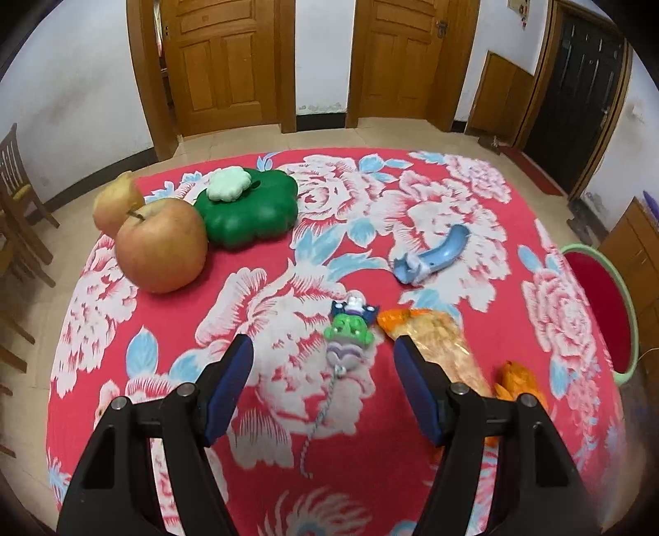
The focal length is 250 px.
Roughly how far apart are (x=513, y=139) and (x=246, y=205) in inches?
115.58

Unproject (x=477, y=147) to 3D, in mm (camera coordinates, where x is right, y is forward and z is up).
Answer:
(1270, 1660, 1050)

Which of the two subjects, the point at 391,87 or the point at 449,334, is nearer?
the point at 449,334

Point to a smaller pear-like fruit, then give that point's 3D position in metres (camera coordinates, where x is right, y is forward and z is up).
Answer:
(115, 204), at (-0.180, 0.155, 0.059)

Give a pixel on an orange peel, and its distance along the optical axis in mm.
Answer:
(517, 379), 113 mm

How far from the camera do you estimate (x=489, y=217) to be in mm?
235

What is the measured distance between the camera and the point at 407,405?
0.128 metres

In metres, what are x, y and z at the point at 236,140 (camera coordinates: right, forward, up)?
(-0.605, 1.466, 0.893)

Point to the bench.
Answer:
(15, 221)

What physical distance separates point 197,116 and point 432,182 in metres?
1.918

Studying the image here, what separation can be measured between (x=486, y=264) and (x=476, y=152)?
6.535ft

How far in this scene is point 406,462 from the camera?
108 millimetres

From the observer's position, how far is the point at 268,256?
191 mm

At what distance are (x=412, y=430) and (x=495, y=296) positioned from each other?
127mm

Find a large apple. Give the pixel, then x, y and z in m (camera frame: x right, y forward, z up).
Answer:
(161, 245), at (-0.100, 0.130, 0.017)

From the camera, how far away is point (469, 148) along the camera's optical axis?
1.616m

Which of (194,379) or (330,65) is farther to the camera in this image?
(330,65)

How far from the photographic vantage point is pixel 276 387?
134 mm

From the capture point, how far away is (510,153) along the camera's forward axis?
1749 mm

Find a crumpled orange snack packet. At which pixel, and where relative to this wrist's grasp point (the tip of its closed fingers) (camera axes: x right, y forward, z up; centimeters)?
(437, 342), offset (6.4, 0.2, -0.5)

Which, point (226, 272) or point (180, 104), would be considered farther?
point (180, 104)

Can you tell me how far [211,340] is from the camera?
14.9cm

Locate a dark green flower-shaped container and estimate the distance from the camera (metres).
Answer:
(255, 210), 0.188 metres
